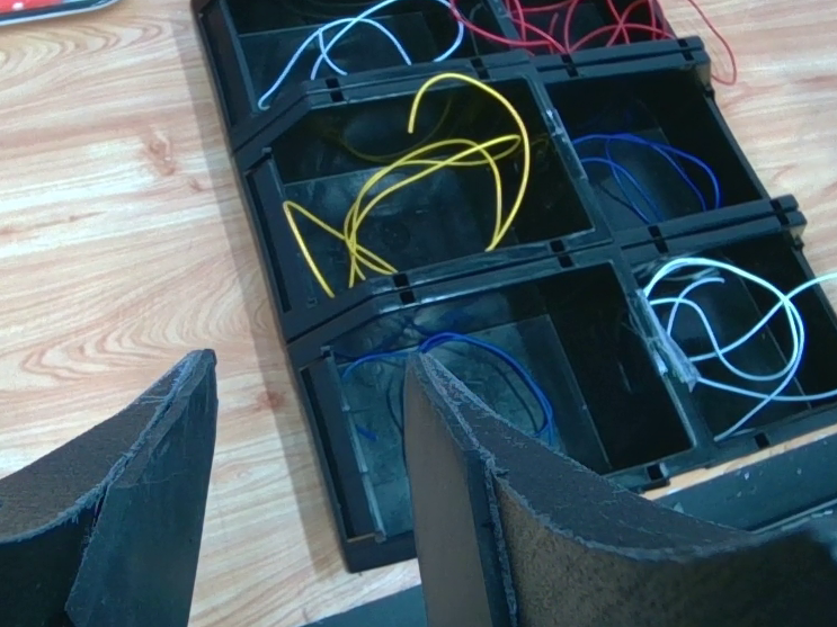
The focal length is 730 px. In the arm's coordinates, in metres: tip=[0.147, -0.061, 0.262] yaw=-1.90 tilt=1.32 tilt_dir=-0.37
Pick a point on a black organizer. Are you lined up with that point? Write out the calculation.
Black organizer: at (626, 207)
Going straight down, the gripper lands at: (230, 524)
Error right in the picture ≈ 0.261 m
Error up in the picture ≈ 0.217 m
Picture right, in the arm's axes = (cos(yaw), sin(yaw)) = (cos(-1.90), sin(-1.90)) = (-0.323, -0.946)
Picture up, in the arm's axes = (-sin(yaw), cos(yaw)) = (0.946, -0.323)
Move = error right × picture right + error up × picture up = 0.261 × (-0.323, -0.946) + 0.217 × (0.946, -0.323) = (0.121, -0.317) m
Target = tip + move = (0.147, -0.061) + (0.121, -0.317) = (0.268, -0.378) m
Distance to move = √(0.121² + (-0.317)²) = 0.339 m
Lined up (within 0.02 m)? 0.339 ≥ 0.02, so no
